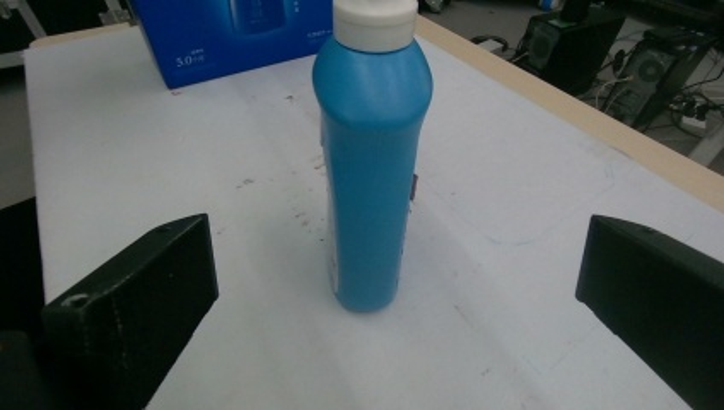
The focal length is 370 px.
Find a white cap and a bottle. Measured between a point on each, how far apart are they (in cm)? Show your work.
White cap: pixel (373, 21), depth: about 13.0 cm
Bottle: pixel (371, 72), depth: about 13.9 cm
Difference in the image plane: about 1.5 cm
Depth difference = 13.9 - 13.0 = 0.9 cm
Distance = sqrt(difference in the image plane^2 + depth difference^2) = sqrt(1.5^2 + 0.9^2) = 1.7 cm
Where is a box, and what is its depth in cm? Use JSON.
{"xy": [214, 38], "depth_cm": 42.9}
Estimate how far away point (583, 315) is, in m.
0.255
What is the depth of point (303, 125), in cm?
39.9
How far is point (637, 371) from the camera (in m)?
0.229
